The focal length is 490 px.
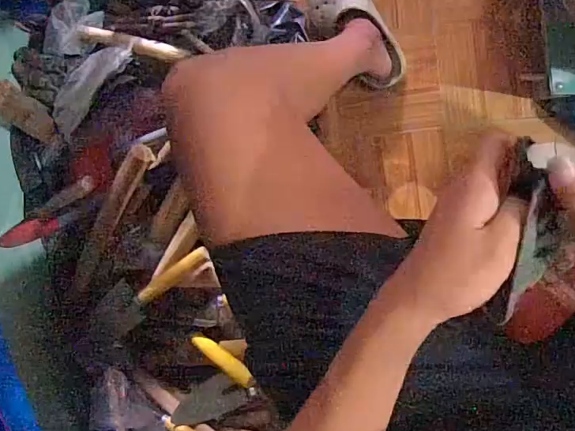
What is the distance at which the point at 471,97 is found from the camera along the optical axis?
84.1 cm

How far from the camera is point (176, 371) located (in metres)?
0.836

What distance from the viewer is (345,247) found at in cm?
39.8

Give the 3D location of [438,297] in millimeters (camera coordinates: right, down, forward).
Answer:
(87, 47, 270)

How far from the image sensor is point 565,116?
73.7 centimetres

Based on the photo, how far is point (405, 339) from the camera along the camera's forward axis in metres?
0.289

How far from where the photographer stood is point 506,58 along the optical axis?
31.39 inches

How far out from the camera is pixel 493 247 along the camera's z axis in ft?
0.856

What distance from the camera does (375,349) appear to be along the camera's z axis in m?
0.288

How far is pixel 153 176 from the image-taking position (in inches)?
31.76
